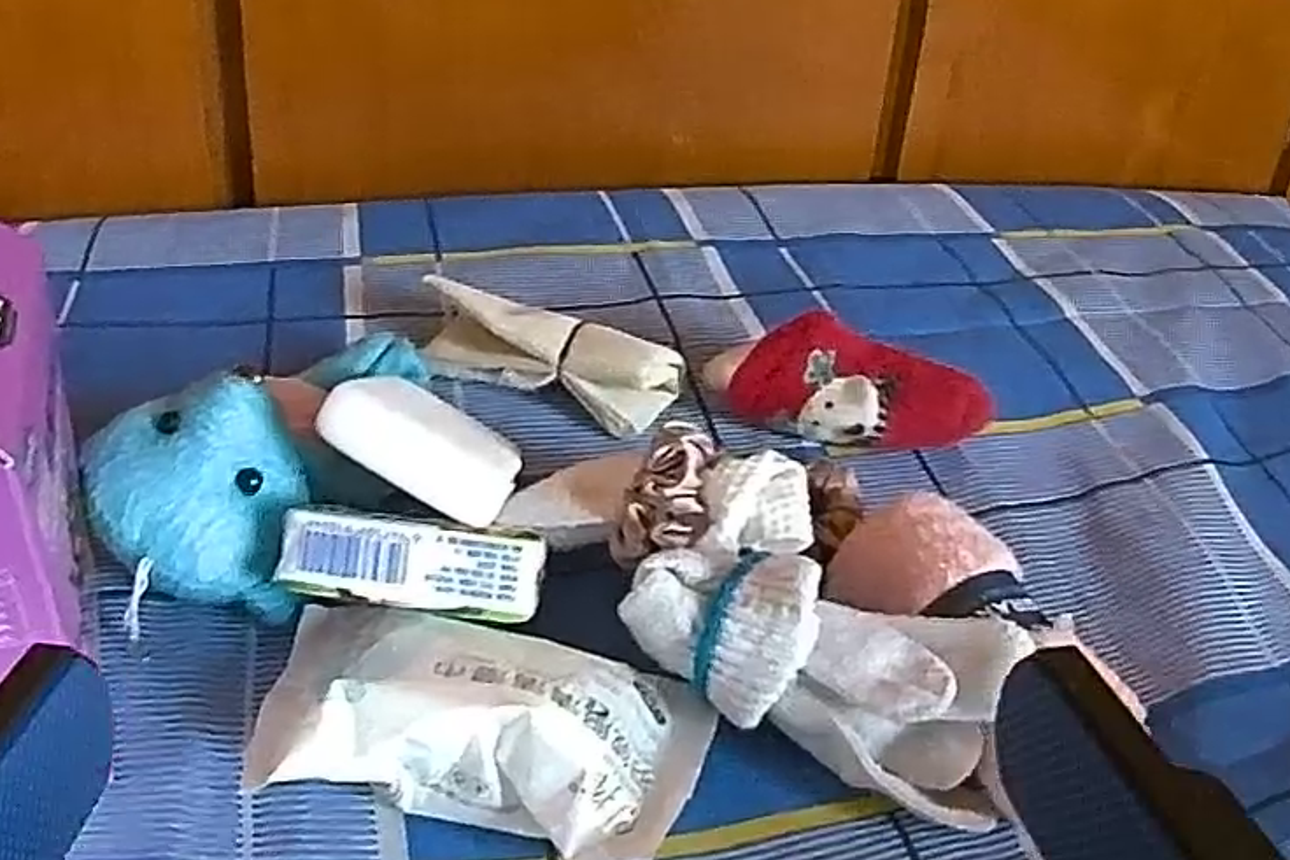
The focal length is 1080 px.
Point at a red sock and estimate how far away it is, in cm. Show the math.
Pixel: (814, 377)
Opposite edges: (832, 443), (863, 337)
Apparent size = √((863 − 832)² + (443 − 337)²) = 110 px
Physical size ≈ 4.3 cm
Distance from the camera = focal length × physical size / apparent size = 1080 × 4.3 / 110 = 42.2 cm
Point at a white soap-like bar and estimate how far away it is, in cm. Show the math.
Pixel: (414, 440)
Opposite edges: (331, 390), (508, 496)
Apparent size = √((508 − 331)² + (496 − 390)²) = 206 px
Physical size ≈ 5.8 cm
Distance from the camera = focal length × physical size / apparent size = 1080 × 5.8 / 206 = 30.4 cm
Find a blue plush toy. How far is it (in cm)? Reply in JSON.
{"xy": [190, 480], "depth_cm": 30.4}
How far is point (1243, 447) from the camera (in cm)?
41.3
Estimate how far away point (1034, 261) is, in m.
0.54
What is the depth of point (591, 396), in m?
0.41
